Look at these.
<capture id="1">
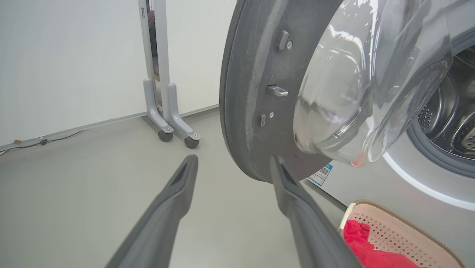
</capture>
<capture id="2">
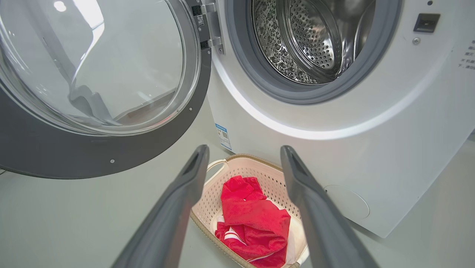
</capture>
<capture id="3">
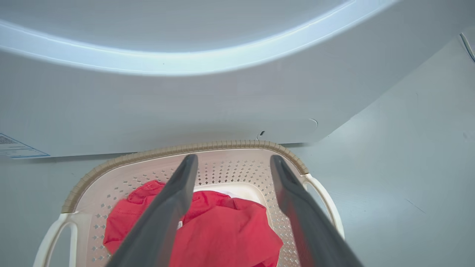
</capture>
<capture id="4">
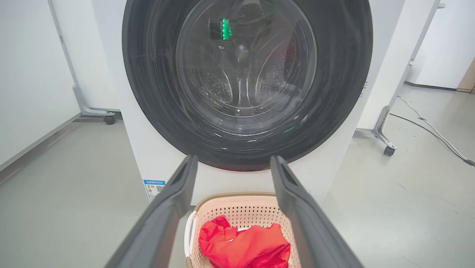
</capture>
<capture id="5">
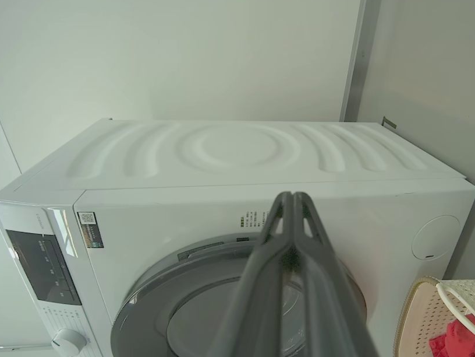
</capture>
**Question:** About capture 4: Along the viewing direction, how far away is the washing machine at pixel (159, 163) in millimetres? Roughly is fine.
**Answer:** 499 mm

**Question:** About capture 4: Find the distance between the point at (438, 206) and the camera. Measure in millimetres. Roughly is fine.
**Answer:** 664 mm

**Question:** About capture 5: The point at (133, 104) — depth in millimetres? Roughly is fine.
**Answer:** 764 mm

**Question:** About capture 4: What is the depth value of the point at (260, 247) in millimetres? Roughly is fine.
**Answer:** 398 mm

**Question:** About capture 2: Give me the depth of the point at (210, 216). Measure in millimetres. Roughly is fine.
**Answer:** 476 mm

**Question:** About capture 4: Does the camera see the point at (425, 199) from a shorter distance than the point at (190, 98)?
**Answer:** no

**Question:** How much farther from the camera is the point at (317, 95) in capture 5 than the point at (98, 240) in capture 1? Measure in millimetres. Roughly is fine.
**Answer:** 376 mm

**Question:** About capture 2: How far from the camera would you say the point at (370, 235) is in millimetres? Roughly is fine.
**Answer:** 430 mm

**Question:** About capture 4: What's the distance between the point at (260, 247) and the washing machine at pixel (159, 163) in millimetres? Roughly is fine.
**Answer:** 329 mm

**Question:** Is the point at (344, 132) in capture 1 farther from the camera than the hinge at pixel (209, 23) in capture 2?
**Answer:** no

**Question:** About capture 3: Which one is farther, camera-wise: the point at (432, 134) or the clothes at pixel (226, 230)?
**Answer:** the point at (432, 134)

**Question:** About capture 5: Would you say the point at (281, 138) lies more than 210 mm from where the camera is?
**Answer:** yes

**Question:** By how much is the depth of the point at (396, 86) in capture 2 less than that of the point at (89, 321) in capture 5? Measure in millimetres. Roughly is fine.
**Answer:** 194 mm

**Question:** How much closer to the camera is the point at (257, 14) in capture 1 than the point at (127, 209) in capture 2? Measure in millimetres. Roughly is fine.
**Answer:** 424 mm

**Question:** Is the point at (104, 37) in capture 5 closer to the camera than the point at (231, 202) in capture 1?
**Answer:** no

